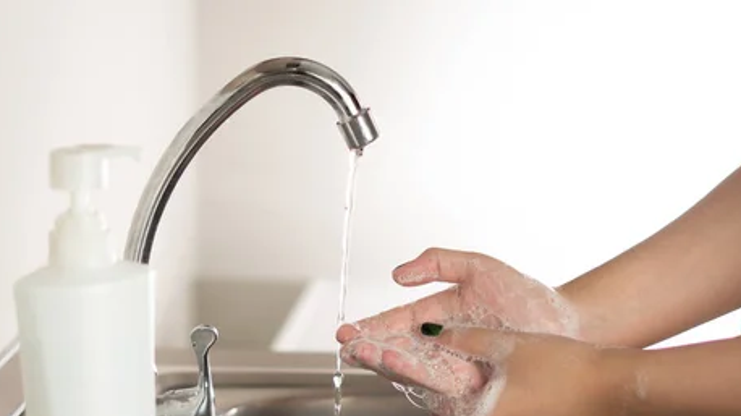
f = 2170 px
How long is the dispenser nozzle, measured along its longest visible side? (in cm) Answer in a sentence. The span of the dispenser nozzle along its longest direction is 4.6cm.
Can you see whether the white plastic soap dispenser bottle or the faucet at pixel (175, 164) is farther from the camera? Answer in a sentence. Comparing the white plastic soap dispenser bottle with the faucet at pixel (175, 164), the object at greater depth is the faucet.
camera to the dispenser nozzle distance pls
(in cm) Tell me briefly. From the lens, the dispenser nozzle is about 106.6cm away.
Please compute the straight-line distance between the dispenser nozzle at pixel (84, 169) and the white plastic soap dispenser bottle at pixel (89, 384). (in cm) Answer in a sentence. In the real scene, the dispenser nozzle at pixel (84, 169) and the white plastic soap dispenser bottle at pixel (89, 384) are separated by 10.7cm, point to point.
